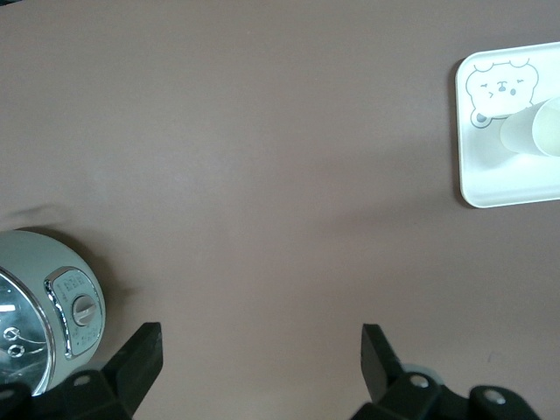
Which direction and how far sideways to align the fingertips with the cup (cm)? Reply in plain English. It's 31.6 centimetres right.
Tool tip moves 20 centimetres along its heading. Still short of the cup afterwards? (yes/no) yes
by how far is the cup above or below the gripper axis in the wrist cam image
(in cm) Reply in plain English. 14.2 centimetres up in the tool frame.
